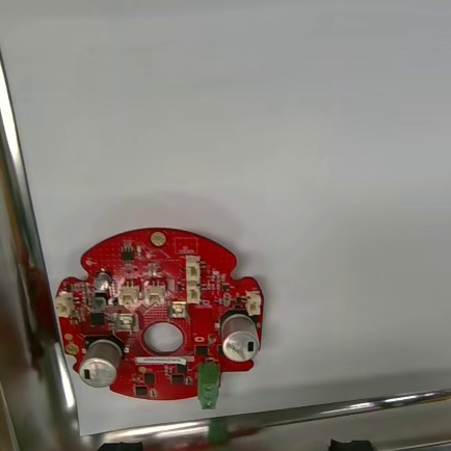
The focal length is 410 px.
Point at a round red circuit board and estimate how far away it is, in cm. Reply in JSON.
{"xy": [157, 314], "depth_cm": 18.2}
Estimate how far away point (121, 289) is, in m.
0.174
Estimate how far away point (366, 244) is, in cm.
19.4
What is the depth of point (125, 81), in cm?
16.8
